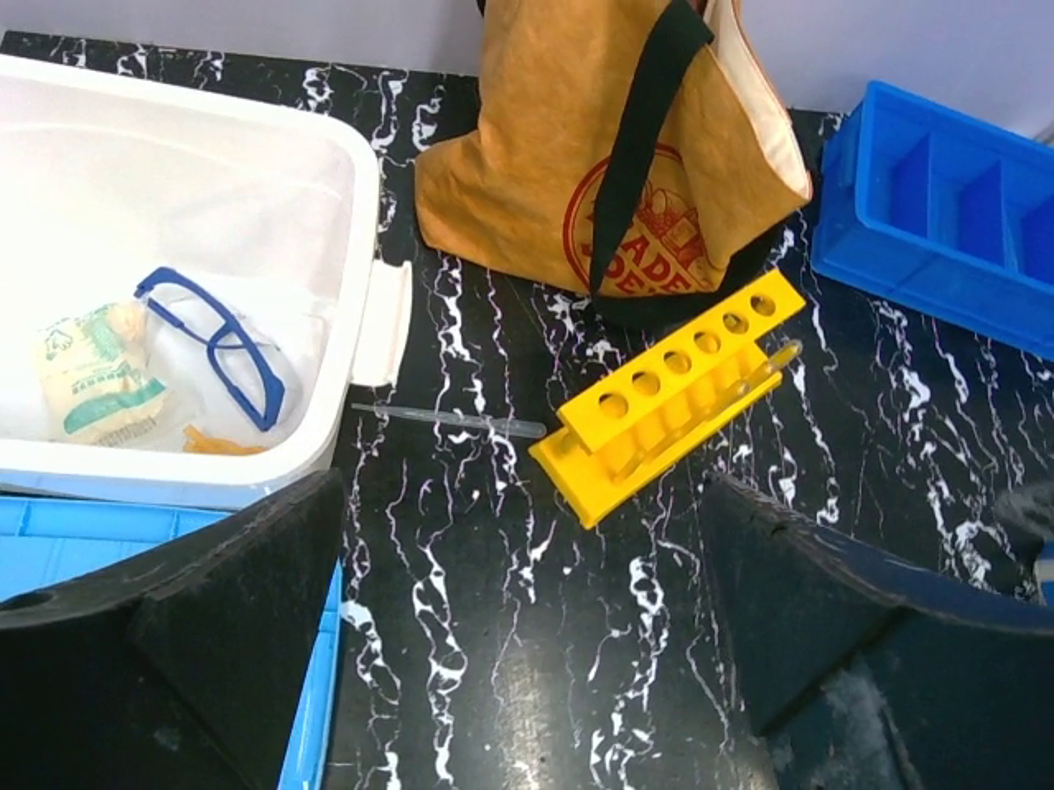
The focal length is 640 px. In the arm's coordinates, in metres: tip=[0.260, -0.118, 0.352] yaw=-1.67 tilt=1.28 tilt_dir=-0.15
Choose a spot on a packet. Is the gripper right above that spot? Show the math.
Packet: pixel (91, 371)
Where the gripper would land: (433, 615)
Offset right in the image: about -0.250 m
Offset up in the image: about 0.151 m
Image right, in the arm's axes = (cos(yaw), sin(yaw)) = (cos(-1.67), sin(-1.67)) = (-0.099, -0.995)
Image up, in the arm's axes = (-sin(yaw), cos(yaw)) = (0.995, -0.099)
Move = offset right * image right + offset up * image up = -0.250 * (-0.099, -0.995) + 0.151 * (0.995, -0.099) = (0.175, 0.234) m
Goal = tip + move = (0.260, -0.118) + (0.175, 0.234) = (0.435, 0.116) m
Distance to move = sqrt(0.175^2 + 0.234^2) = 0.292 m
Lined up (within 0.02 m)? 0.292 >= 0.02, so no
